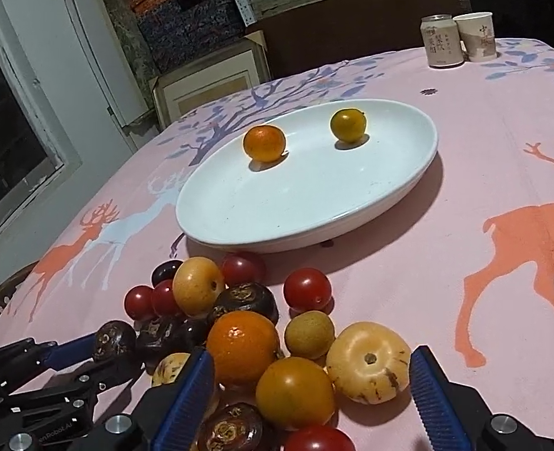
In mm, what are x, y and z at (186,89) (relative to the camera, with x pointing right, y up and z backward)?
(-449, 665, -1652)

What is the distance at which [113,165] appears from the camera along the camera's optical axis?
1.609 m

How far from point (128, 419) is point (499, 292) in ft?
0.643

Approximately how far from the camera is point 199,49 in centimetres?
166.9

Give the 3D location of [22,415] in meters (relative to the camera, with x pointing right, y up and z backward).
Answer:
(-0.147, -0.099, -0.144)

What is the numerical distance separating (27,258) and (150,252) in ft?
3.906

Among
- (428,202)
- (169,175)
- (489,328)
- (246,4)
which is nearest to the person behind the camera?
(489,328)

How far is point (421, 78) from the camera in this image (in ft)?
1.732

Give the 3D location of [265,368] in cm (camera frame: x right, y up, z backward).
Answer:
(-0.7, -7.2, -17.5)

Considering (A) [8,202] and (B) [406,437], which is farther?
(A) [8,202]

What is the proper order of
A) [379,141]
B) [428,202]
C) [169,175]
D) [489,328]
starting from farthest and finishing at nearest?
1. [169,175]
2. [379,141]
3. [428,202]
4. [489,328]

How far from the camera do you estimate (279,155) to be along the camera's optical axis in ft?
1.324

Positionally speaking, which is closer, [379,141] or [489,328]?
[489,328]

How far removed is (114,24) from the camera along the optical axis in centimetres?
154.4

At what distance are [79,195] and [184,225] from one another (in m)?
1.393

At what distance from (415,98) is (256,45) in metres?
1.191

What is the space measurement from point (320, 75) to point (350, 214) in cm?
57.1

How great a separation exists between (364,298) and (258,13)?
62.54 inches

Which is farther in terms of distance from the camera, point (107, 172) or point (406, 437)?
point (107, 172)

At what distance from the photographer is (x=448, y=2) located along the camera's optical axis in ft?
3.598

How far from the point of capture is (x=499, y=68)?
0.460 meters

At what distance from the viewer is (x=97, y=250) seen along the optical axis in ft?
1.429

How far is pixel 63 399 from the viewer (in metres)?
0.170
